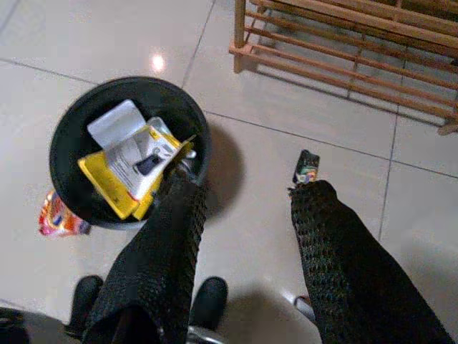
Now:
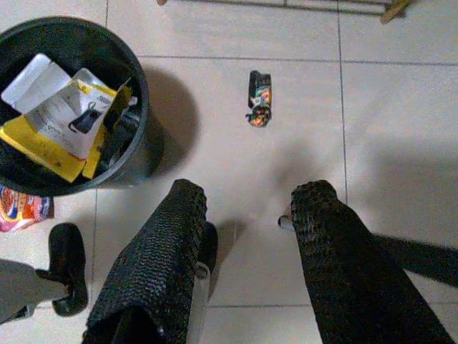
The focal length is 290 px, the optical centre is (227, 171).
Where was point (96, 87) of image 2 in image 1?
[164, 136]
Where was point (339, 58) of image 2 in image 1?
[390, 157]
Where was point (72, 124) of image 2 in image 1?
[136, 165]
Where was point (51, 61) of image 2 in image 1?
[135, 107]
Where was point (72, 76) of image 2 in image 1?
[147, 122]
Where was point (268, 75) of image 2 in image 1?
[318, 157]
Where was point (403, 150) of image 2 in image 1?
[441, 265]
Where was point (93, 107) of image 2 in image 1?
[157, 153]
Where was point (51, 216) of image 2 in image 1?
[87, 233]
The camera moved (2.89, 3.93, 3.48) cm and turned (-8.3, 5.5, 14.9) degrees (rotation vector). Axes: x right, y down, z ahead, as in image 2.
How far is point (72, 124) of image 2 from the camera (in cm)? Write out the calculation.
In image 1: (136, 165)
Lens distortion: small
With the camera's turn undone = (136, 165) rotated by (8.3, -5.5, -14.9) degrees = (100, 151)
Disparity in x = 100 - 72 = 28 px
Pixels from centre = 100 - 227 = -127 px
Depth = (focal length · move right - pixels from centre · move ahead) / disparity = (290 · 2.89 - (-127) · 3.48) / 28 = (838.1 - (-441.96)) / 28 = 1280.06 / 28 = 45.7 cm
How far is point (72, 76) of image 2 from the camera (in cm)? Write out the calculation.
In image 1: (147, 122)
Lens distortion: small
With the camera's turn undone = (147, 122) rotated by (8.3, -5.5, -14.9) degrees = (97, 103)
Disparity in y = 103 - 76 = 27 px
Pixels from centre = 103 - 171 = -68 px
Depth = (focal length · move down - pixels from centre · move ahead) / disparity = (290 · 3.93 - (-68) · 3.48) / 27 = (1139.7 - (-236.64)) / 27 = 1376.34 / 27 = 51.0 cm
